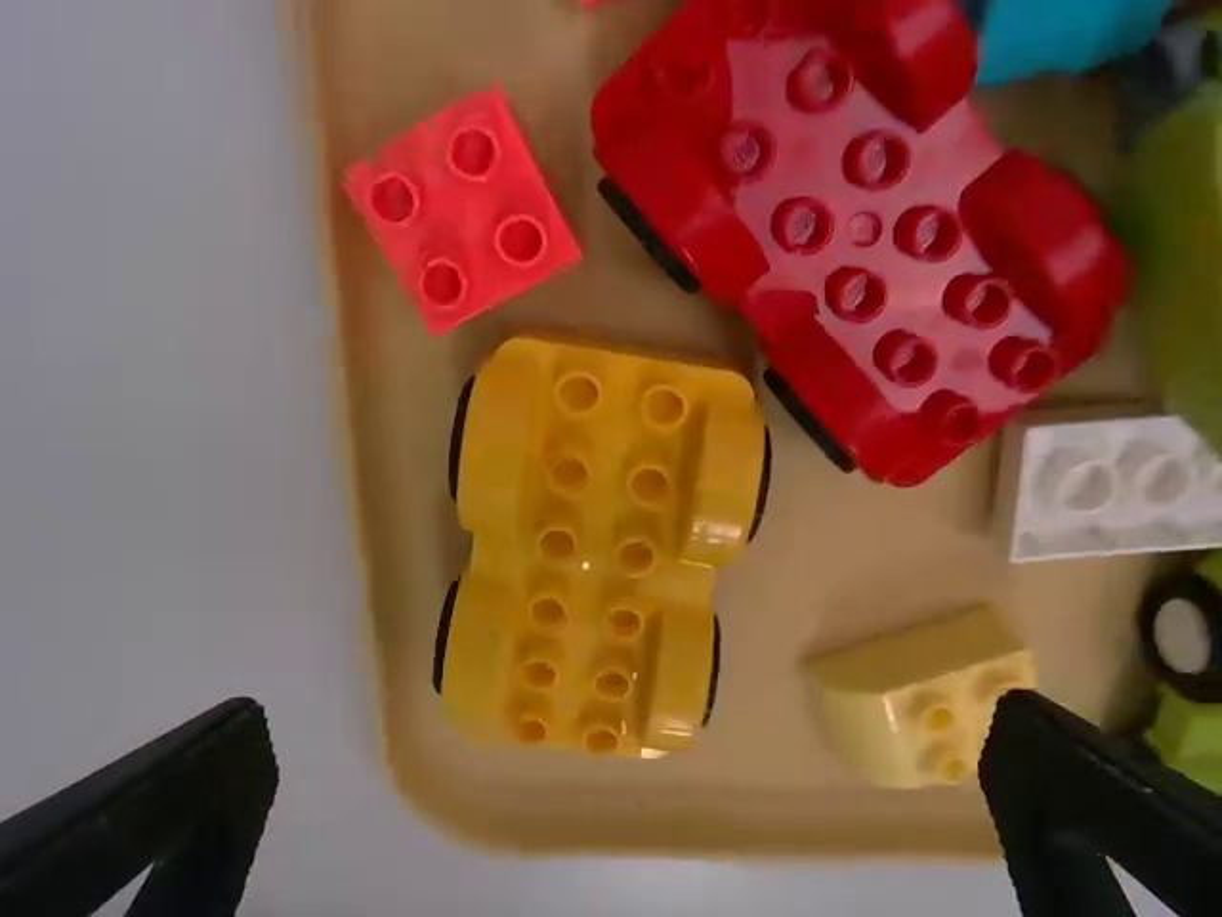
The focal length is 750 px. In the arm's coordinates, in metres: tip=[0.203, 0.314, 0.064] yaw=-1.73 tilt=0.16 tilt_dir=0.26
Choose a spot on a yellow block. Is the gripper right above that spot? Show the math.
Yellow block: pixel (909, 696)
Going straight down, the gripper lands at: (649, 544)
Error right in the image ≈ 0.061 m
Error up in the image ≈ -0.043 m
Image right, in the arm's axes = (cos(yaw), sin(yaw)) = (cos(-1.73), sin(-1.73)) = (-0.159, -0.987)
Image up, in the arm's axes = (-sin(yaw), cos(yaw)) = (0.987, -0.159)
Move = error right * image right + error up * image up = 0.061 * (-0.159, -0.987) + (-0.043) * (0.987, -0.159) = (-0.052, -0.053) m
Goal = tip + move = (0.203, 0.314) + (-0.052, -0.053) = (0.151, 0.261) m
Length of the move = sqrt((-0.052)^2 + (-0.053)^2) = 0.074 m
Lined up (within 0.02 m)? 0.074 >= 0.02, so no
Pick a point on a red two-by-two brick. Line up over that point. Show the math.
Red two-by-two brick: pixel (455, 205)
Going straight down, the gripper lands at: (649, 544)
Error right in the image ≈ -0.035 m
Error up in the image ≈ 0.065 m
Image right, in the arm's axes = (cos(yaw), sin(yaw)) = (cos(-1.73), sin(-1.73)) = (-0.159, -0.987)
Image up, in the arm's axes = (-sin(yaw), cos(yaw)) = (0.987, -0.159)
Move = error right * image right + error up * image up = -0.035 * (-0.159, -0.987) + 0.065 * (0.987, -0.159) = (0.070, 0.024) m
Goal = tip + move = (0.203, 0.314) + (0.070, 0.024) = (0.273, 0.338) m
Length of the move = sqrt(0.070^2 + 0.024^2) = 0.074 m
Lined up before the move (within 0.02 m)? 0.074 >= 0.02, so no
